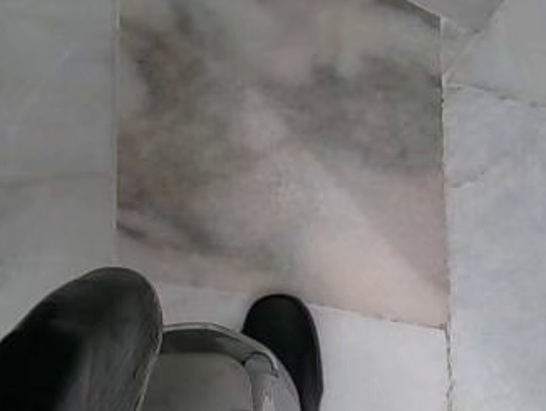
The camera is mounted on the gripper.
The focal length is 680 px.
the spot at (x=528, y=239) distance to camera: 61.0 cm
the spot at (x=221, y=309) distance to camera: 61.7 cm
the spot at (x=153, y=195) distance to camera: 63.5 cm
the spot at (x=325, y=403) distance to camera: 60.1 cm
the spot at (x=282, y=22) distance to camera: 64.7 cm
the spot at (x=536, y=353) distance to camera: 59.8 cm
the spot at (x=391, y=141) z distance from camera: 62.7 cm
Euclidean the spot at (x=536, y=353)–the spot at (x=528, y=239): 10.3 cm
